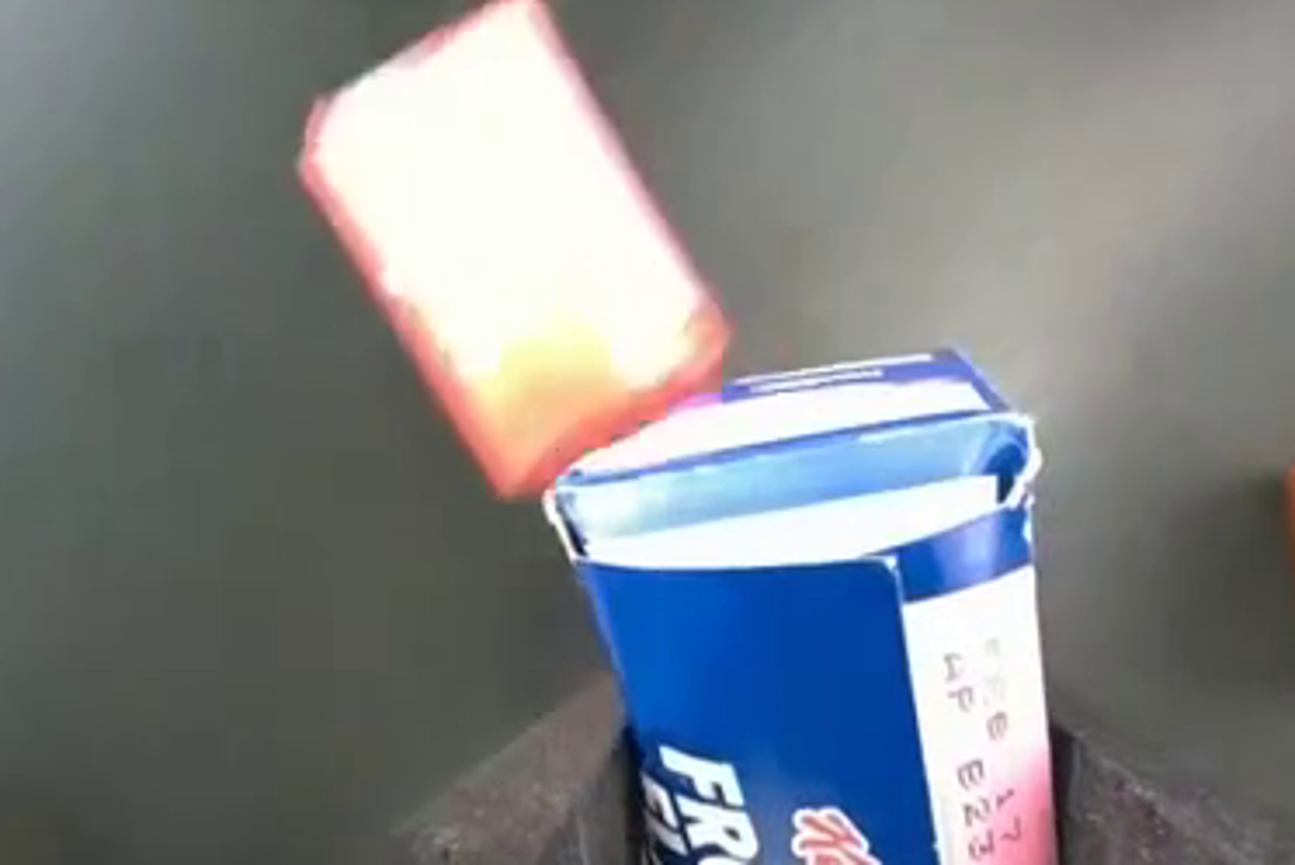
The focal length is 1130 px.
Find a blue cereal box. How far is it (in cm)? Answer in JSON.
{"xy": [796, 529], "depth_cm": 8.3}
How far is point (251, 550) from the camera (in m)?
0.311
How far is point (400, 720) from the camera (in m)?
0.314
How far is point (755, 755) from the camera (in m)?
0.085
